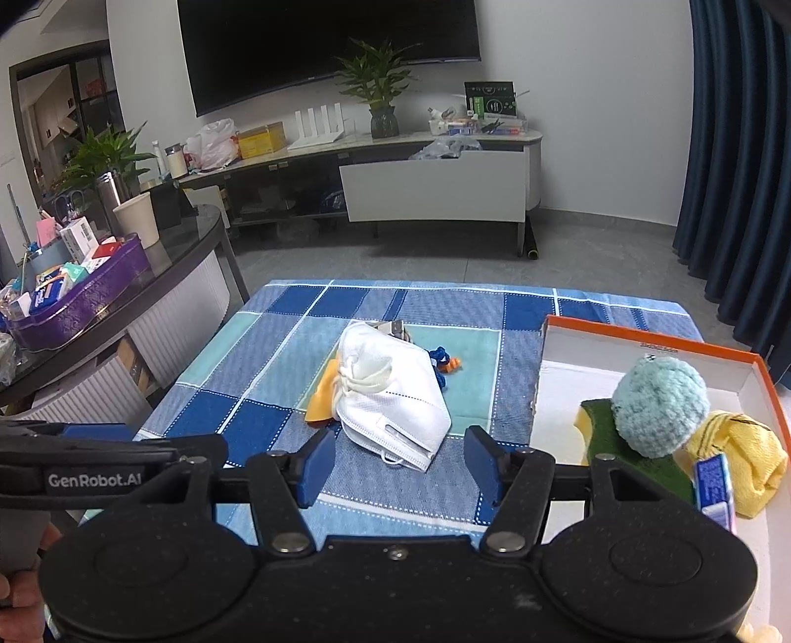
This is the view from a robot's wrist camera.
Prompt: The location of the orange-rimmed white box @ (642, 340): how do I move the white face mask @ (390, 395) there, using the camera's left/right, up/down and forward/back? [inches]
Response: right by 9; up by 2; forward by 0

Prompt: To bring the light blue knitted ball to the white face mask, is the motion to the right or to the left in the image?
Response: left

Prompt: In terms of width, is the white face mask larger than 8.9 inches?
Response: No.

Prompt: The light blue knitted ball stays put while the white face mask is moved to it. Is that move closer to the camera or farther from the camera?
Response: closer

